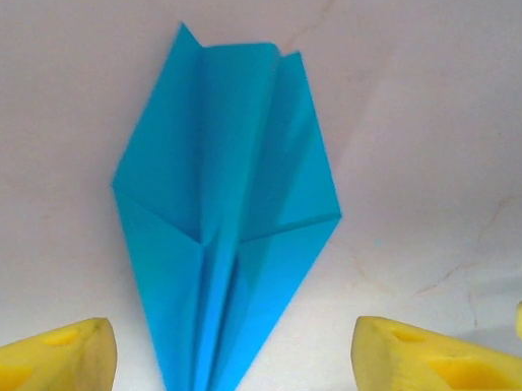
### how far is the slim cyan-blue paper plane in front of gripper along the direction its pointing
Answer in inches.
Approx. 4 in

